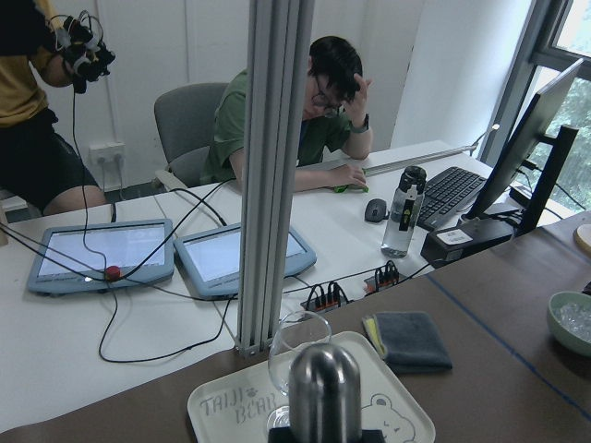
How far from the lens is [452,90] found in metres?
2.536

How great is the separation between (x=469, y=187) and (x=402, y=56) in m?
1.104

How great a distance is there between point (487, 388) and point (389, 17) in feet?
6.779

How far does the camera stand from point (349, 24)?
2.421 meters

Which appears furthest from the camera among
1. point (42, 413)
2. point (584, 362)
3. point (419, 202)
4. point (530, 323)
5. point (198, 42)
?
point (198, 42)

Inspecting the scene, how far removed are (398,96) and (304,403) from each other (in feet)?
7.839

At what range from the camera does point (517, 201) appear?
4.489 ft

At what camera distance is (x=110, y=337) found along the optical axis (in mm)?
834

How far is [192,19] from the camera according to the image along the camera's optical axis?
2.228 metres

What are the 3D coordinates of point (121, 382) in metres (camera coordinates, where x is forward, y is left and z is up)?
(0.757, 0.308, -0.280)

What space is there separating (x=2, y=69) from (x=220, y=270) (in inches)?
36.60

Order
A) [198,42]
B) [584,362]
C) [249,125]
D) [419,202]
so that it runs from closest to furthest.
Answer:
1. [249,125]
2. [584,362]
3. [419,202]
4. [198,42]

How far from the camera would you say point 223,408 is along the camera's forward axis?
0.614 metres

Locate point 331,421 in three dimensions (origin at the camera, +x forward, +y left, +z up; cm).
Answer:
(14.5, -1.2, -6.7)

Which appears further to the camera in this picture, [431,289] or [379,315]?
[431,289]

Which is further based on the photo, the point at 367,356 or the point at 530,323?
the point at 530,323

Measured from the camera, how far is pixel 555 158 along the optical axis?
3.585 feet

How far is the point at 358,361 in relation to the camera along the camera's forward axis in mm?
705

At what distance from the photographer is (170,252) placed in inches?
40.03

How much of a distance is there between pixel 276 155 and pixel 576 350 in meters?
0.625

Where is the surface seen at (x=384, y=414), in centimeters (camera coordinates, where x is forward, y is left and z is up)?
(62.8, -13.0, -28.0)

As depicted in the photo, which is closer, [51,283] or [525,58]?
[51,283]

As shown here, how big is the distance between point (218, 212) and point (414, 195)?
0.538m
